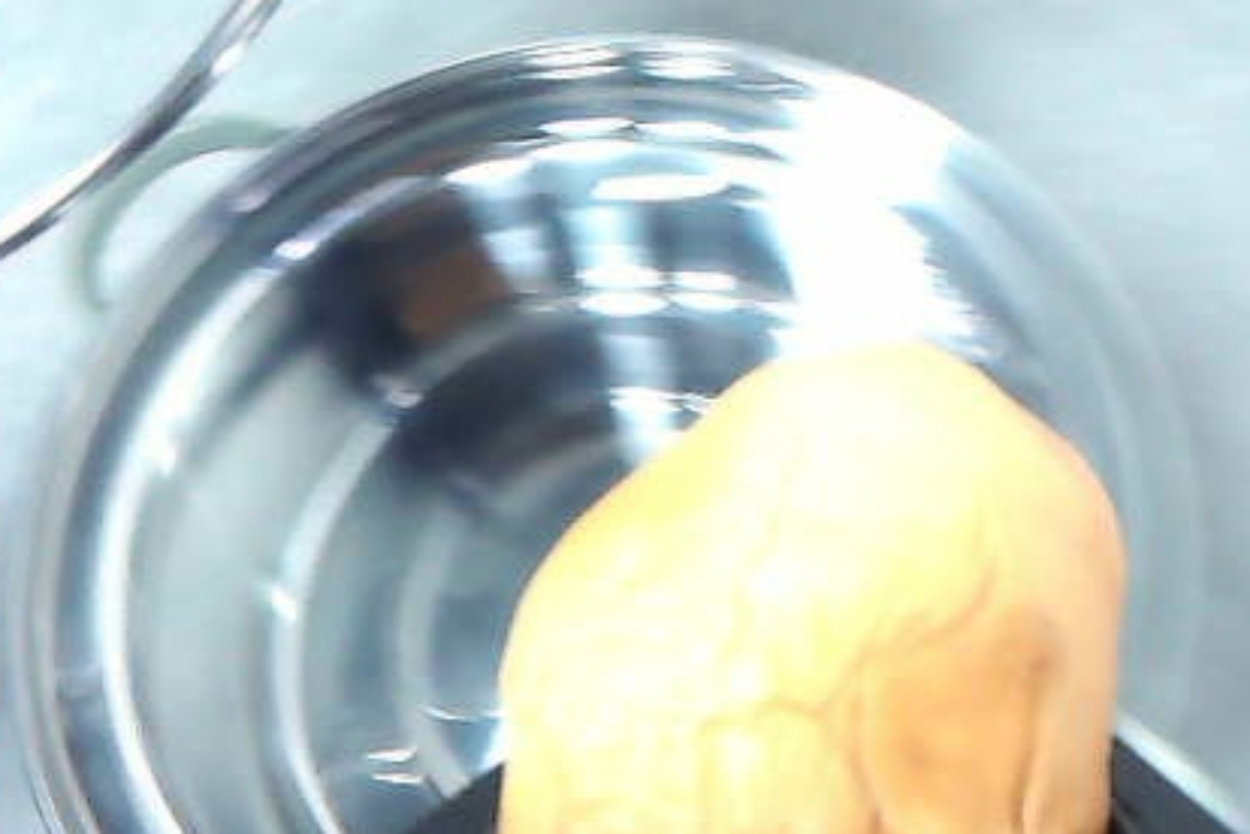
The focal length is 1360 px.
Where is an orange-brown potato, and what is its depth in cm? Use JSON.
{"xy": [810, 672], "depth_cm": 9.3}
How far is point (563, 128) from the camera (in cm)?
32.4
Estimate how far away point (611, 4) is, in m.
0.498
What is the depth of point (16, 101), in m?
0.483
